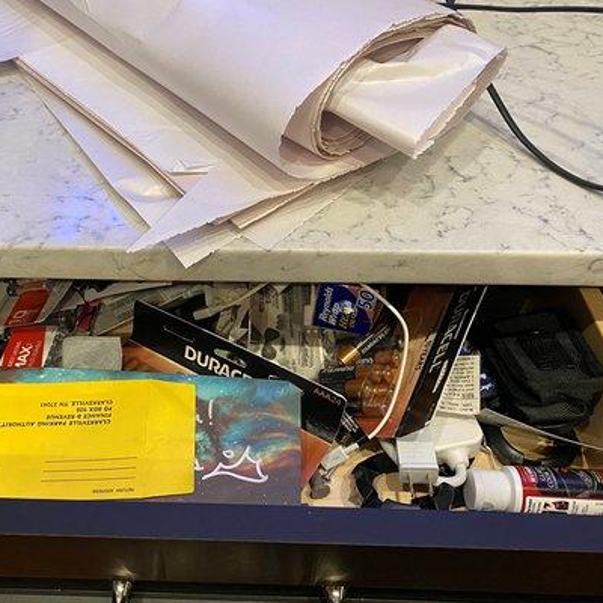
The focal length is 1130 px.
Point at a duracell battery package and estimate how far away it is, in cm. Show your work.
Position in the image: (229, 364)
Edge pixels: (133, 321), (338, 427)
Size in pixels = √((338 - 133)² + (427 - 321)²) = 231 px
True size ≈ 17.1 cm
Distance from the camera = focal length · true size / size in pixels = 1130 · 17.1 / 231 = 83.6 cm
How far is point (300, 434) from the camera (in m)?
0.817
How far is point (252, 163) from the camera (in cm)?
77.8
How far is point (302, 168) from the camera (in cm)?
76.1
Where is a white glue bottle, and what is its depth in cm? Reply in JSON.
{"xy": [546, 490], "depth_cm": 79.4}
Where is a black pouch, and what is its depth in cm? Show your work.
Position in the image: (543, 371)
Edge pixels: (495, 323), (588, 418)
Size in pixels = √((588 - 495)² + (418 - 323)²) = 133 px
True size ≈ 9.8 cm
Distance from the camera = focal length · true size / size in pixels = 1130 · 9.8 / 133 = 83.3 cm
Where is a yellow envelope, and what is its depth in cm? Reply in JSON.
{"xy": [79, 440], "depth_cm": 79.7}
